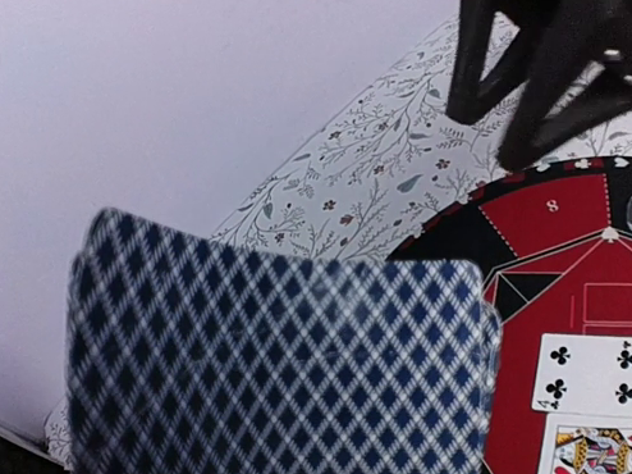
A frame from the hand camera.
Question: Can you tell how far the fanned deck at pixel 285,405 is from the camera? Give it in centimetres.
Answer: 5.4 cm

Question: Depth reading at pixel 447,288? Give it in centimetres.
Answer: 6.2 cm

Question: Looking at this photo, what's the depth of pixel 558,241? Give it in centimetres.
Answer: 34.2 cm

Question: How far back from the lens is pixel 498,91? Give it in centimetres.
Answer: 17.6 cm

